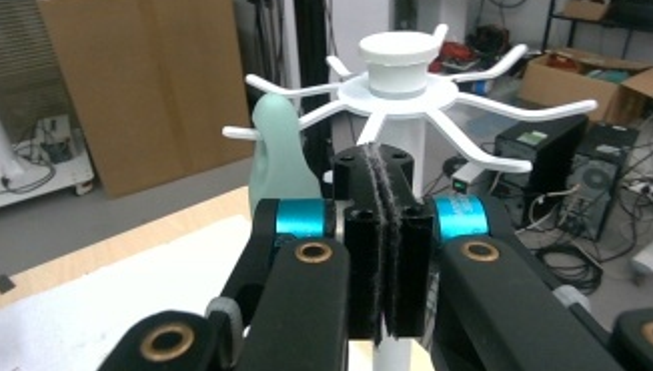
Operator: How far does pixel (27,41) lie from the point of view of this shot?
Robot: about 2.20 m
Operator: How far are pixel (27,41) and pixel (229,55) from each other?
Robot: about 1.13 m
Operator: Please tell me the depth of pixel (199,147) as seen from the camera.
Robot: about 2.14 m
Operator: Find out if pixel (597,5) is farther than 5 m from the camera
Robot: no
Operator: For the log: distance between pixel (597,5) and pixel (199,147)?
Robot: about 2.37 m
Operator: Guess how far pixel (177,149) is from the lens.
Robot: about 2.08 m
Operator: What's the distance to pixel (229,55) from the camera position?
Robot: about 1.99 m
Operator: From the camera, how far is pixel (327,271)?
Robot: about 0.07 m
